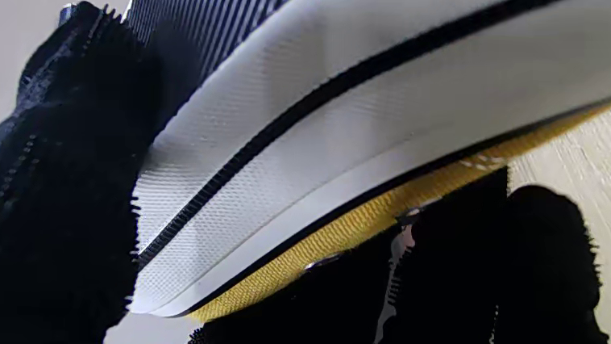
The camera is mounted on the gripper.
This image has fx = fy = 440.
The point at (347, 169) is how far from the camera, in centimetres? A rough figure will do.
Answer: Its depth is about 8 centimetres.
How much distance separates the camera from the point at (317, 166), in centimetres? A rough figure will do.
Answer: Close to 8 centimetres.
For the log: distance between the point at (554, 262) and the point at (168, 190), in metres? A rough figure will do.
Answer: It's about 0.09 metres.
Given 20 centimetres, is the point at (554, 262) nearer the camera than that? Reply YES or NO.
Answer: YES
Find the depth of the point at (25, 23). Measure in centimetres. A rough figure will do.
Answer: The depth is 64 centimetres.
